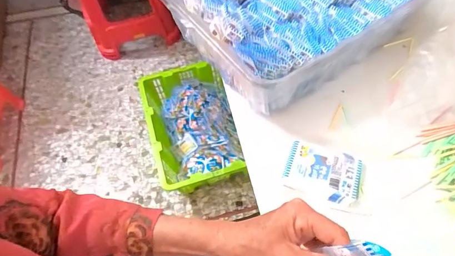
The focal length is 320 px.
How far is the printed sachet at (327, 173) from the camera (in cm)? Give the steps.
Endpoints: (284, 165), (361, 186)
Actual size ≈ 11.7 cm
Apparent size = √((361 - 284)² + (186 - 165)²) = 80 px
Distance = focal length · actual size / apparent size = 320 · 11.7 / 80 = 46.8 cm
